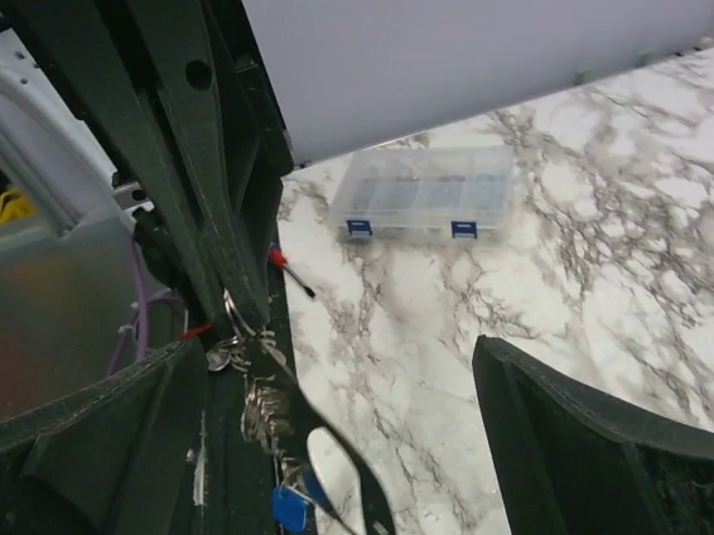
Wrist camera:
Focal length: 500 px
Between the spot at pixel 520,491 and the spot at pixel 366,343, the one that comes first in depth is the spot at pixel 520,491.
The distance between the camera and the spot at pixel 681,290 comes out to 45.3cm.
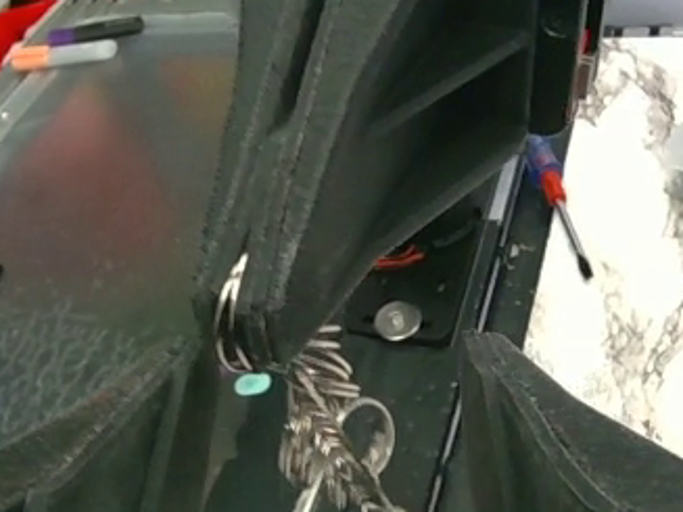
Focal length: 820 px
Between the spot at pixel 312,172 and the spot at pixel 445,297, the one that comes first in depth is the spot at pixel 312,172.
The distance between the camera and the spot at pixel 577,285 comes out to 50.8cm.
